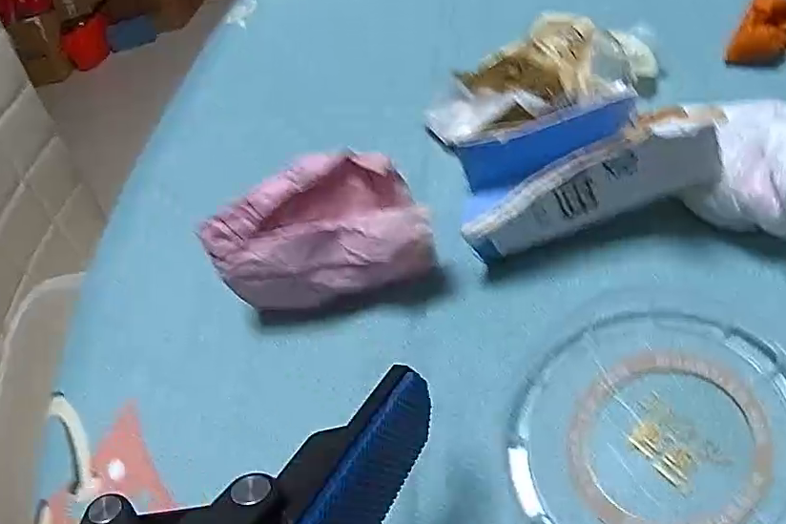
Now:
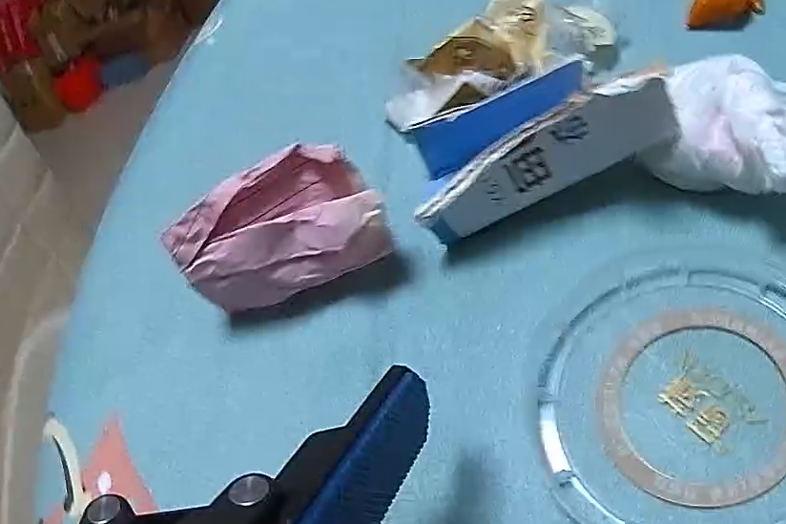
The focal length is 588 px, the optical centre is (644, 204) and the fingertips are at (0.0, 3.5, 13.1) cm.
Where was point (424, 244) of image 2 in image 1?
[466, 260]
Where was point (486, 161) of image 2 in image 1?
[536, 186]
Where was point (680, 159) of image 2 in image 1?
[720, 199]
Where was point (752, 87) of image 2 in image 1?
out of view
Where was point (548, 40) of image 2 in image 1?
[594, 66]
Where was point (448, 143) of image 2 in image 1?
[495, 162]
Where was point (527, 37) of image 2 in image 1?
[574, 61]
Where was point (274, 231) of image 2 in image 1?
[317, 236]
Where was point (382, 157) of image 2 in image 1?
[422, 165]
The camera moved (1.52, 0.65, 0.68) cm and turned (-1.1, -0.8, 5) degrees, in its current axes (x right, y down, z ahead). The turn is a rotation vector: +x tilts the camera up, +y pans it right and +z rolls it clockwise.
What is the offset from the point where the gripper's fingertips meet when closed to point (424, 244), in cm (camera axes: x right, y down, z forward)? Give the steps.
Match in image 1: (466, 260)
Lens distortion: too large to triangulate
Estimated depth ≈ 17.6 cm
Right of the camera ≈ -6.9 cm
Down from the camera ≈ 1.3 cm
Offset = (right, down, depth) − fingertips = (-6.9, 1.3, 17.6) − (0.0, 3.5, 13.1) = (-6.9, -2.2, 4.5) cm
Is that point where the fingertips would close? no
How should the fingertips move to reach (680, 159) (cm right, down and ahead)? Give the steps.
Match in image 1: (720, 199)
Lens distortion: small
Corrected for the turn = (720, 199) rotated by (1.1, 0.8, -5) degrees = (727, 181)
Disparity in x = 727 − 680 = 47 px
Pixels from centre = 727 − 644 = 83 px
Depth = (focal length × move right − pixels from centre × move ahead) / disparity = (588 × 1.52 − 83 × 0.68) / 47 = (893.76 − 56.44) / 47 = 837.32 / 47 = 17.8 cm
Right of the camera = (x − centre x) × depth / focal length = (680 − 644) × 17.8 / 588 = 1.1 cm
Down from the camera = (y − centre y) × depth / focal length = (159 − 204) × 17.8 / 588 = -1.4 cm
Offset = (right, down, depth) − fingertips = (1.1, -1.4, 17.8) − (0.0, 3.5, 13.1) = (1.1, -4.9, 4.7) cm
Is that point where the fingertips would close? no
